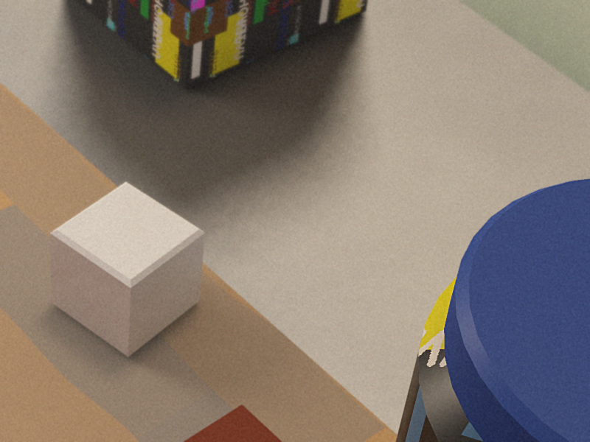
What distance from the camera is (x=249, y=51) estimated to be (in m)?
0.516

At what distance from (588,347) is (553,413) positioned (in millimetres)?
17

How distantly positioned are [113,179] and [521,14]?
15.95 inches

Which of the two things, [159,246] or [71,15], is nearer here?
[159,246]

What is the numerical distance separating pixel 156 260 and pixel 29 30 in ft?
0.547

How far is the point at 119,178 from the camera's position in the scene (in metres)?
0.464

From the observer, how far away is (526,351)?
0.759 ft

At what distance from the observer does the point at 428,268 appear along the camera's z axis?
448 millimetres

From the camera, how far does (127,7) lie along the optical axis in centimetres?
51.0

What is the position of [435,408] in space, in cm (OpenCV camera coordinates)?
(2.5, 3.3, 24.4)

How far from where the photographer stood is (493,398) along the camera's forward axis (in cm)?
22.6

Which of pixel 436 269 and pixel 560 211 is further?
pixel 436 269

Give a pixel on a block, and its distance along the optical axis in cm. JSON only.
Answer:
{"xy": [126, 267], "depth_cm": 38.6}

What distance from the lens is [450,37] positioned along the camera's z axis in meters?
0.547

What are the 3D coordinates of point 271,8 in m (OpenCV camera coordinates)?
(-0.009, -0.078, 0.510)

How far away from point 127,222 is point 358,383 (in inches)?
3.27

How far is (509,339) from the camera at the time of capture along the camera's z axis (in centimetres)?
23.3

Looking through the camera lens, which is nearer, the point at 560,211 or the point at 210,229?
the point at 560,211
